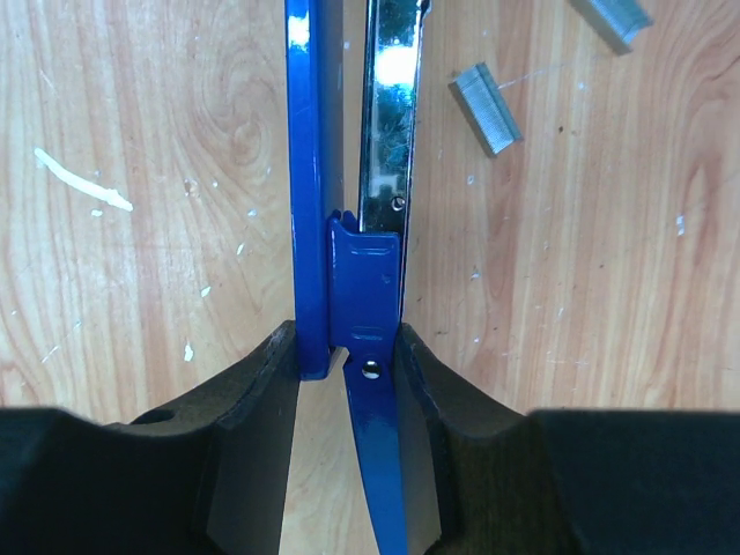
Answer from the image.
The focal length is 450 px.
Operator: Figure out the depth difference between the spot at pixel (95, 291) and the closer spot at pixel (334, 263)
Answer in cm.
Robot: 3.3 centimetres.
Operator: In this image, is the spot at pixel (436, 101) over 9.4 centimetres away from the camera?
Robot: Yes.
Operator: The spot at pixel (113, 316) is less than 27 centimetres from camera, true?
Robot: Yes.
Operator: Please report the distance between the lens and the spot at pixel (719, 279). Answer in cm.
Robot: 21.2 centimetres.
